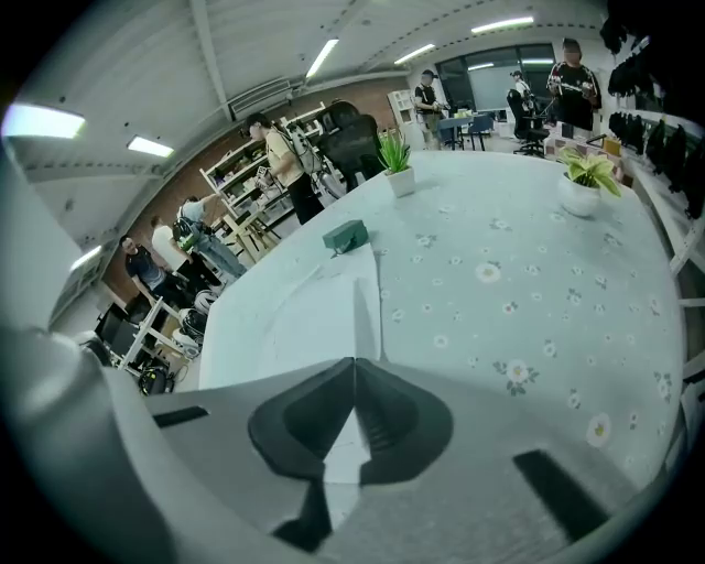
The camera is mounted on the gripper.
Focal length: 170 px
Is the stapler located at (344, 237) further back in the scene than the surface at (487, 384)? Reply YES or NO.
YES
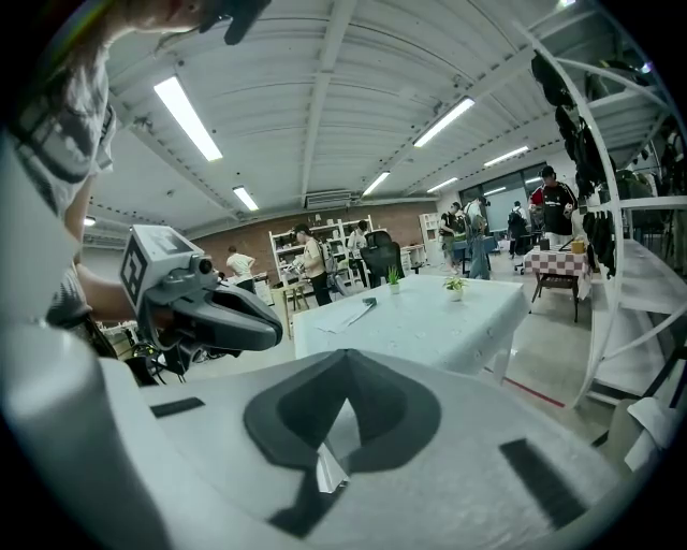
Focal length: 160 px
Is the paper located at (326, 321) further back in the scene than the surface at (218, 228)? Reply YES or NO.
NO
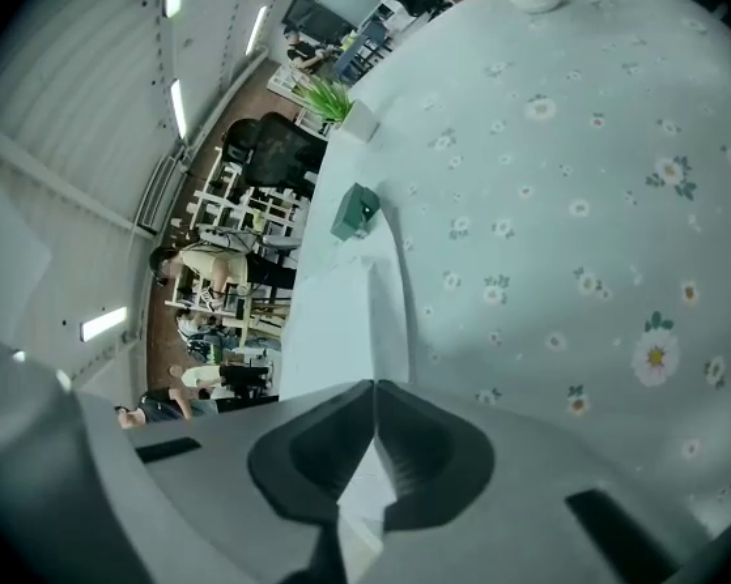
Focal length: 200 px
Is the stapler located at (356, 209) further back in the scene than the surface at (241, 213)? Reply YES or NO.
NO
